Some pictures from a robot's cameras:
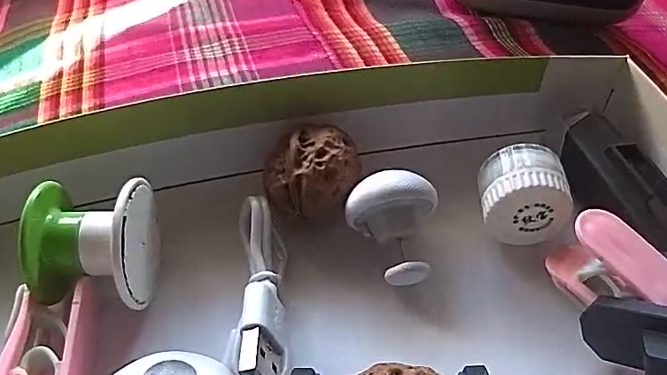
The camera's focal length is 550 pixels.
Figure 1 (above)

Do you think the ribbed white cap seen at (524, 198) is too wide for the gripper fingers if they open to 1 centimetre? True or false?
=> True.
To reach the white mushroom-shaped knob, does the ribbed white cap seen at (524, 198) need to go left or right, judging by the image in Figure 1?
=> Left.
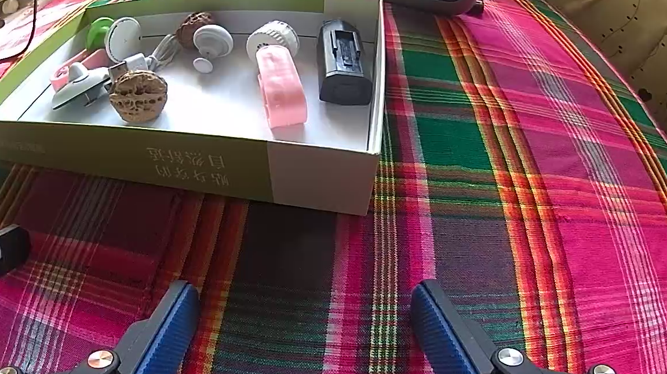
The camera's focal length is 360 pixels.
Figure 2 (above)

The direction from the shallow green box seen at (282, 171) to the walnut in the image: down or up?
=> Up.
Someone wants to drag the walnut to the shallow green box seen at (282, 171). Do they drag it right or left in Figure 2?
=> Right.
